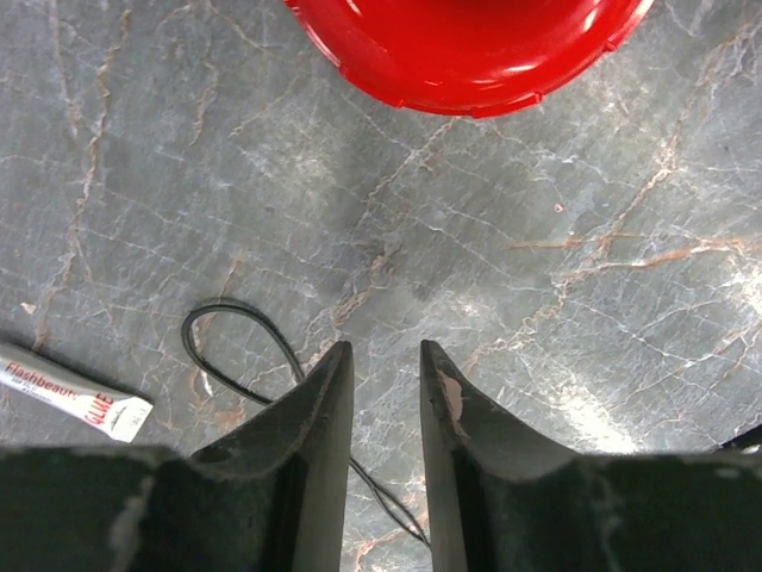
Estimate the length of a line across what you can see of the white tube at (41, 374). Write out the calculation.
Physical size ≈ 1.2 cm
Endpoints: (33, 396), (47, 361)
Apparent size = √((47 - 33)² + (396 - 361)²) = 38 px
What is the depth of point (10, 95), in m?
0.140
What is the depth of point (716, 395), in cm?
18.0
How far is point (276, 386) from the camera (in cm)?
18.5
